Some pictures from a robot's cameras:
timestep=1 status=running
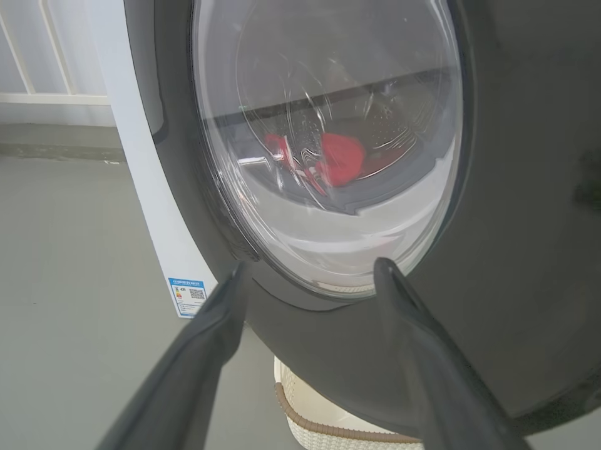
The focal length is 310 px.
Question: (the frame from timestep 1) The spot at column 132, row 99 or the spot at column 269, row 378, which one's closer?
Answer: The spot at column 132, row 99

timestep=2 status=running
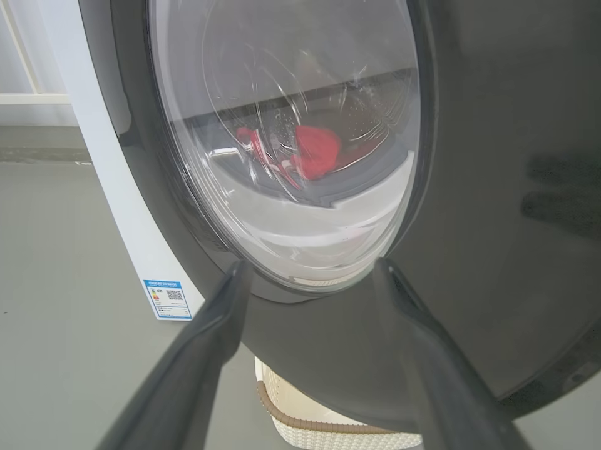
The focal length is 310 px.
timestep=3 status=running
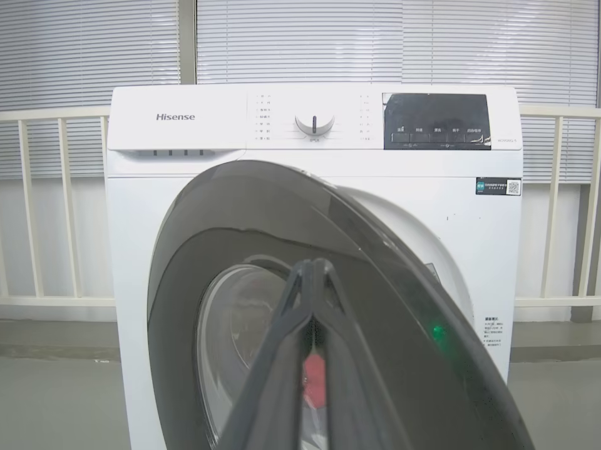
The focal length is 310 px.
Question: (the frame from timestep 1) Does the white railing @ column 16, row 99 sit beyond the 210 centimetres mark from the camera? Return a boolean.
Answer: False

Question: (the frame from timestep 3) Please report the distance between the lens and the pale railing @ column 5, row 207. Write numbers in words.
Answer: One hundred thirty centimetres

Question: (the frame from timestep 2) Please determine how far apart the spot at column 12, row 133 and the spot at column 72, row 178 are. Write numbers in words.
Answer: Thirty-six centimetres

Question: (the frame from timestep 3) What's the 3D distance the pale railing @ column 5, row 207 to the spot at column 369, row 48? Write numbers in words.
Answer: One hundred sixty-six centimetres

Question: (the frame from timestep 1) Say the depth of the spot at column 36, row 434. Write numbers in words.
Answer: Forty-nine centimetres

